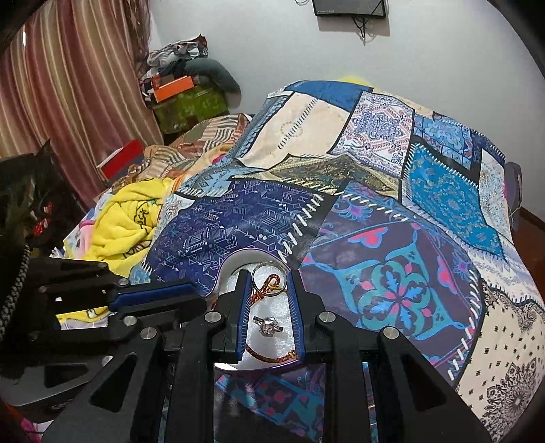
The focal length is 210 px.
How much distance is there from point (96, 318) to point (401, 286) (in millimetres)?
539

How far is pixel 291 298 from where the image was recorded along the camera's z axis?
97mm

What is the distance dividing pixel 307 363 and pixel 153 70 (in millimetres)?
2065

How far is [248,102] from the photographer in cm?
146.8

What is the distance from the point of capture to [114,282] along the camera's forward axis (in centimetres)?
10.5

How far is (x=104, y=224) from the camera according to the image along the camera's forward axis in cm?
39.2

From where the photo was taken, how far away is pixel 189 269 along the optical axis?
0.677 feet

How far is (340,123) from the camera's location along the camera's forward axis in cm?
46.6

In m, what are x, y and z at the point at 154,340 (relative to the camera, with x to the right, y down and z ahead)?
(-0.041, 0.042, 0.061)

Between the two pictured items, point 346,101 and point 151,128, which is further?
point 151,128

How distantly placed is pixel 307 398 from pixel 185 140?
1.12m

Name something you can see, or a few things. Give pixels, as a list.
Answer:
- silver stone ring (268, 324)
- plain metal band ring (269, 273)

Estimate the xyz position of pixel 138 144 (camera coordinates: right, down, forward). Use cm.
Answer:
(-73.7, -46.7, 99.1)

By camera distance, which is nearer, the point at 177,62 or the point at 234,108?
the point at 177,62

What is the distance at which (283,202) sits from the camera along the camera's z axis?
0.22 meters

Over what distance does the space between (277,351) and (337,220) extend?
0.13m

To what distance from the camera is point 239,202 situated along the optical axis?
24.3cm

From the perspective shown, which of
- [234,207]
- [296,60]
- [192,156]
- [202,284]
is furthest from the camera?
[296,60]
